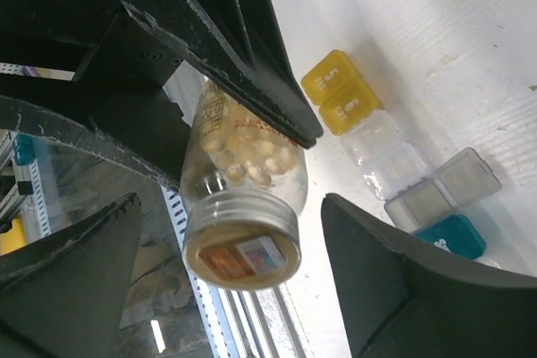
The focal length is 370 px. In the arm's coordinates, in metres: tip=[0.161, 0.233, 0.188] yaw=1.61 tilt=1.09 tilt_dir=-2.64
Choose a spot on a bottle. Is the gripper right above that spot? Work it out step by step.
Bottle: at (244, 185)
Where the gripper would land: (232, 199)
Gap right in the image ≈ 0.021 m
Gap up in the image ≈ 0.006 m
Image right, in the arm's axes = (cos(yaw), sin(yaw)) = (cos(1.61), sin(1.61)) = (-0.039, 0.999)
Image up, in the arm's axes = (-sin(yaw), cos(yaw)) = (-0.999, -0.039)
Move = gap right × image right + gap up × image up = 0.021 × (-0.039, 0.999) + 0.006 × (-0.999, -0.039) = (-0.007, 0.021) m
Goal = tip + move = (0.161, 0.233) + (-0.007, 0.021) = (0.154, 0.254) m
Length of the move = √((-0.007)² + 0.021²) = 0.022 m
Lined up (within 0.02 m)? 0.022 ≥ 0.02, so no
